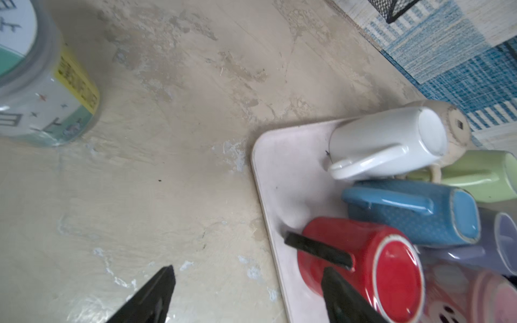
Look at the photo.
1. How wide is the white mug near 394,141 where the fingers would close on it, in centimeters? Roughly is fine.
My estimate is 7 centimeters.
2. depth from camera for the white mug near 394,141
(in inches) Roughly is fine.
Around 8 inches.
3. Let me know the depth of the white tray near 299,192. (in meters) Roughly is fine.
Depth: 0.23 meters.
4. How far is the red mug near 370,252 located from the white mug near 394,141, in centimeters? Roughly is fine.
11 centimeters or so.
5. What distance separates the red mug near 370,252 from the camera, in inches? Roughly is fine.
I'd say 6 inches.
